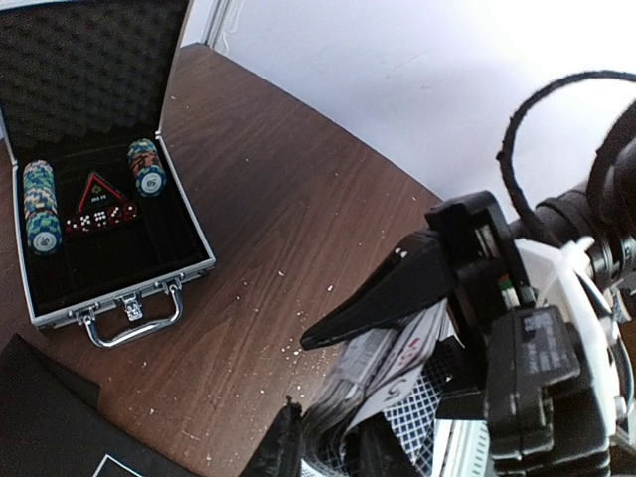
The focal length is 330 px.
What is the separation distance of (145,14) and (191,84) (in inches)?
12.30

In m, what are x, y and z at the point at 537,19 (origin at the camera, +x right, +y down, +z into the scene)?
(0.379, -0.414, 0.424)

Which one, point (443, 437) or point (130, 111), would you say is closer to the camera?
point (130, 111)

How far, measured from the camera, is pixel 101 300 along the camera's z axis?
0.26m

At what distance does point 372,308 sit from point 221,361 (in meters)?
0.25

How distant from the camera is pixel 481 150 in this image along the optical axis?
0.63m

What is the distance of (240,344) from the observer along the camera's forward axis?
34.2cm

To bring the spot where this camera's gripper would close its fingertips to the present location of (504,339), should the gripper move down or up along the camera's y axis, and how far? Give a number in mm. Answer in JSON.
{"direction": "up", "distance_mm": 29}

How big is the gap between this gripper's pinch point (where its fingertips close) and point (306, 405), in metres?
0.27

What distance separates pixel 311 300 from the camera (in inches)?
16.24

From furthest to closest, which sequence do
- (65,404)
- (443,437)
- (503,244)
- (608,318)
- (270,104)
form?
(270,104)
(443,437)
(65,404)
(503,244)
(608,318)

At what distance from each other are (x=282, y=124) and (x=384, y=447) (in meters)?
0.59

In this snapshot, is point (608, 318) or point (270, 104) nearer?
point (608, 318)

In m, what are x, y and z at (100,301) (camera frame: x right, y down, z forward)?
(-0.214, 0.050, 0.264)

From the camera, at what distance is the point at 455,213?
0.416ft

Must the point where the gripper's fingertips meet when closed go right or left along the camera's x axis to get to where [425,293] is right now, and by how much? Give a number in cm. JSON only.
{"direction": "right", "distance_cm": 3.6}

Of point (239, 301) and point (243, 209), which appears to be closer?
point (239, 301)

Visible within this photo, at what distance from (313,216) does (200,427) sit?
0.33m

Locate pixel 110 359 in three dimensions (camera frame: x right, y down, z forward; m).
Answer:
(-0.211, 0.108, 0.267)

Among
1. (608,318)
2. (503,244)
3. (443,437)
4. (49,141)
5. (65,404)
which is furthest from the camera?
(443,437)

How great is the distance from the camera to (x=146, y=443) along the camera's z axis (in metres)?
0.24

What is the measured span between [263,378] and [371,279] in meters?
0.22

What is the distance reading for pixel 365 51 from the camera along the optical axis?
0.60 metres

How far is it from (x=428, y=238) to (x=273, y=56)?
71.3 cm

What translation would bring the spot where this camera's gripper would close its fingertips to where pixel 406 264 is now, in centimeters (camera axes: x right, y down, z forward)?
(2.9, -4.6, 3.1)

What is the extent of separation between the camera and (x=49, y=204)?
271 mm

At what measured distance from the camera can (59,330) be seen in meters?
0.25
